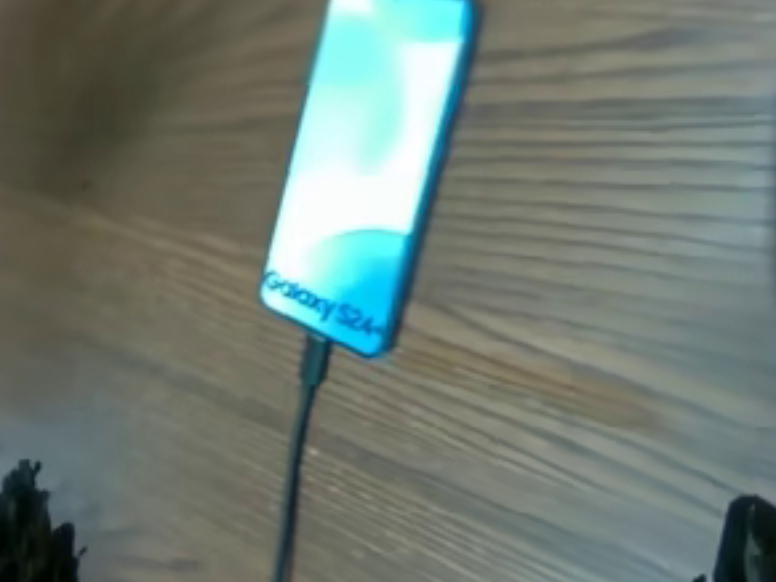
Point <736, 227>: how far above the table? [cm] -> approximately 0.0 centimetres
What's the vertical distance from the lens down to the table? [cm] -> approximately 31.4 centimetres
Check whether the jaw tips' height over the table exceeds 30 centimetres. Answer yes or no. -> no
